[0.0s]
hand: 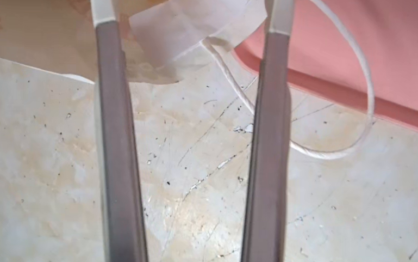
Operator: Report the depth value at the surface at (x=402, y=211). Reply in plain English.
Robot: Somewhere near 23.7 cm.
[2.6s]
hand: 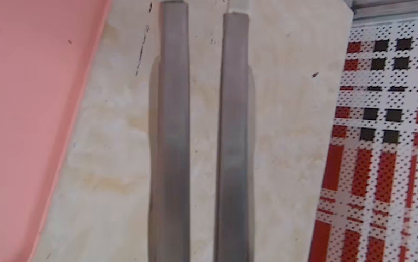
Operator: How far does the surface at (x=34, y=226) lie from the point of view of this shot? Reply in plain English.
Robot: I'd estimate 24.6 cm.
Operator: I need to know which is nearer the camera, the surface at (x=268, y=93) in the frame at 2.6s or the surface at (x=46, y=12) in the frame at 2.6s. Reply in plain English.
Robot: That would be the surface at (x=46, y=12) in the frame at 2.6s.
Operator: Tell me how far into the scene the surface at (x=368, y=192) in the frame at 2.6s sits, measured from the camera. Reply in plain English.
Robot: About 56.1 cm.
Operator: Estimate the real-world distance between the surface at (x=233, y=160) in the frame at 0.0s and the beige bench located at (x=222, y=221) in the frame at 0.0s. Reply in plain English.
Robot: Around 4.3 cm.
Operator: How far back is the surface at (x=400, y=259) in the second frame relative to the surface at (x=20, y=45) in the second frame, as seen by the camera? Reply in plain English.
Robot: Around 28.5 cm deeper.
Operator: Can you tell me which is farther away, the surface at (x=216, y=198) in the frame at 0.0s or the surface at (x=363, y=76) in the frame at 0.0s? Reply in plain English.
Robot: The more distant is the surface at (x=216, y=198) in the frame at 0.0s.
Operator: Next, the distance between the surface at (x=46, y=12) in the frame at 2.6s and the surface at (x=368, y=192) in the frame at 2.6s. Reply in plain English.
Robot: Roughly 49.5 cm.
